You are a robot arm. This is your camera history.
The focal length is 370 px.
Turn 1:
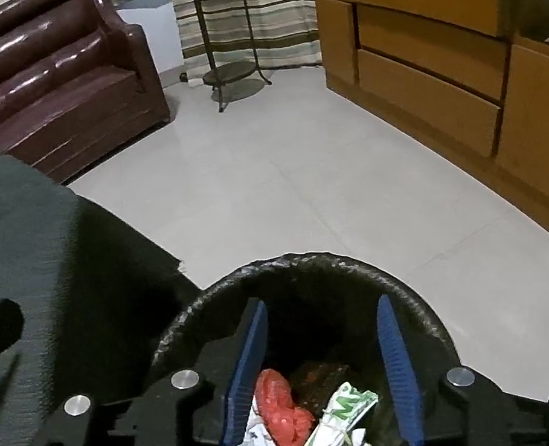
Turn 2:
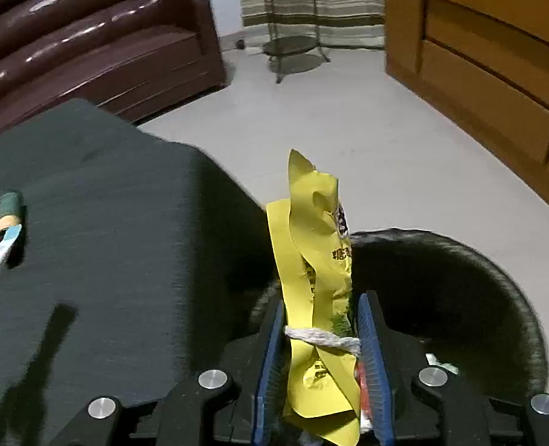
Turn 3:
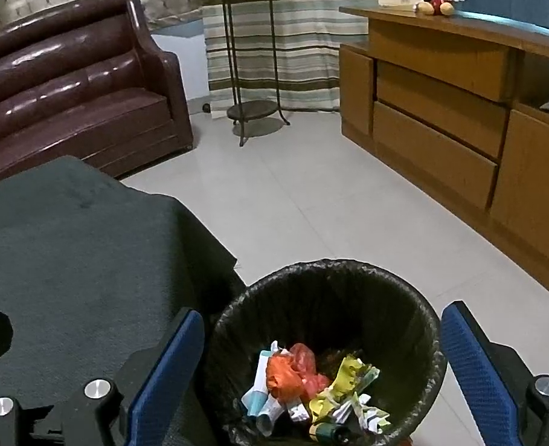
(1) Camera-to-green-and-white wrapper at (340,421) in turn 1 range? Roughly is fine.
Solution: ~0.27 m
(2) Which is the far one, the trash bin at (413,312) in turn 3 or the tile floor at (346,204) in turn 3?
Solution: The tile floor
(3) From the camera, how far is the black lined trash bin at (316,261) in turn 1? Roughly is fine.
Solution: ~0.30 m
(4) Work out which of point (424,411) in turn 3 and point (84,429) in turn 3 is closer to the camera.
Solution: Point (84,429) in turn 3
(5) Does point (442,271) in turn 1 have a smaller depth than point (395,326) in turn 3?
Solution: No
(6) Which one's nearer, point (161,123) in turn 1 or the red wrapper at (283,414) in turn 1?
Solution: The red wrapper at (283,414) in turn 1
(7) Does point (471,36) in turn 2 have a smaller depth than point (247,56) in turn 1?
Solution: Yes
